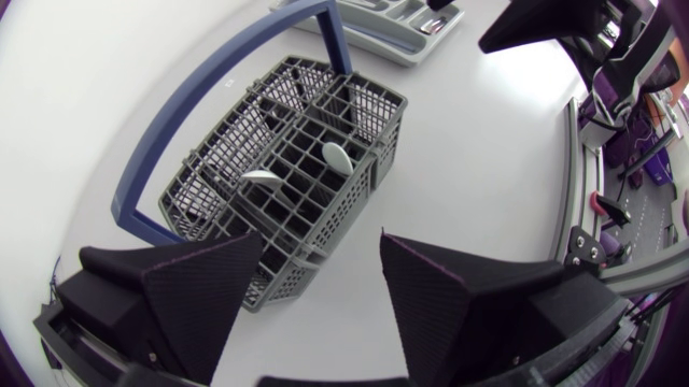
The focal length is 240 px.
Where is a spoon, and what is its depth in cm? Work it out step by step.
Position in the image: (336, 156)
Opposite edges: (324, 145), (352, 174)
Apparent span = √((352 - 324)² + (174 - 145)²) = 40 px
Real span ≈ 2.9 cm
Depth = focal length · real span / apparent span = 240 · 2.9 / 40 = 17.4 cm
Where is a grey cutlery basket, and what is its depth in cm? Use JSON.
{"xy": [307, 106], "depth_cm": 21.3}
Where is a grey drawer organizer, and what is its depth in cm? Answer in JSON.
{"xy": [381, 22], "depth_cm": 39.8}
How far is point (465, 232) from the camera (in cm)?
26.2
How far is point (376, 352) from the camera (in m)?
0.219
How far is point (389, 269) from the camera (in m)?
0.093
